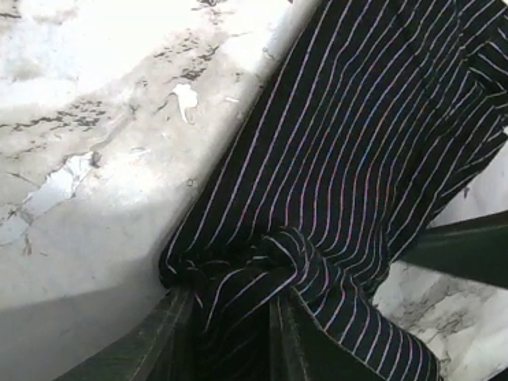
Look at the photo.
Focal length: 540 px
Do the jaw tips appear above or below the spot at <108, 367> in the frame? above
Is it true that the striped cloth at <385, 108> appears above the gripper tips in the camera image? yes
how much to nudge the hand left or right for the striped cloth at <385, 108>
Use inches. 1.9 inches to the right
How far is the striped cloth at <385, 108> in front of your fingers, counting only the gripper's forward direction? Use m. 0.062 metres
